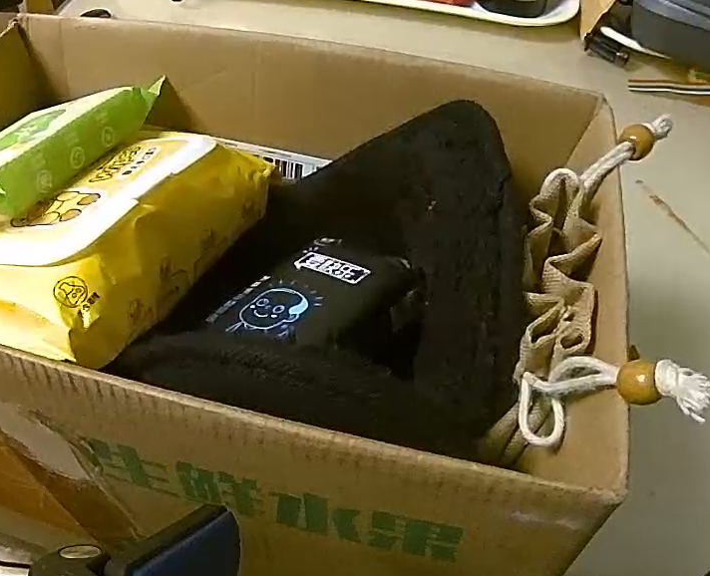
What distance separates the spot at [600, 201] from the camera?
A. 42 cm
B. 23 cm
B. 23 cm
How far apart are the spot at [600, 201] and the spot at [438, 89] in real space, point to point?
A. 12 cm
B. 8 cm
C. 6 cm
B. 8 cm
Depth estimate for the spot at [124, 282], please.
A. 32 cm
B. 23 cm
B. 23 cm
